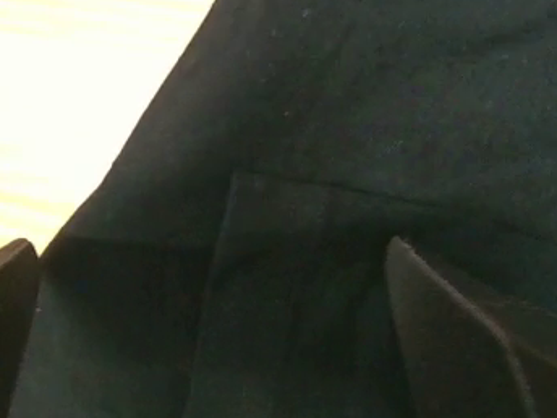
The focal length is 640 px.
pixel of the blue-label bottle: blue-label bottle not visible
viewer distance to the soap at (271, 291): soap not found
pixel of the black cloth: (491, 18)
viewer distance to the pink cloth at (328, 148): pink cloth not found
